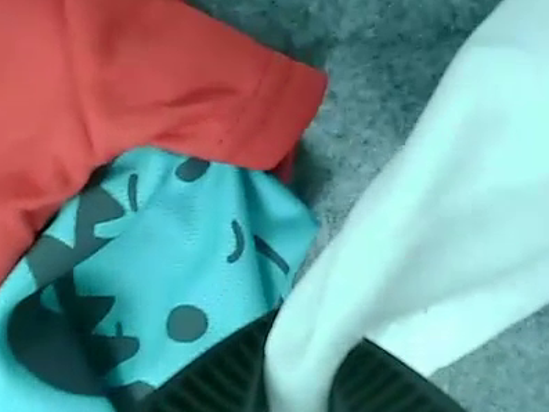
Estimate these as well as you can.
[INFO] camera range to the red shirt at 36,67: 14.1cm
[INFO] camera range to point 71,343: 15.8cm
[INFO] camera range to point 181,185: 15.3cm
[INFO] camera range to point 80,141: 14.6cm
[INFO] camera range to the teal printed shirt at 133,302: 16.1cm
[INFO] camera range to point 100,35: 14.2cm
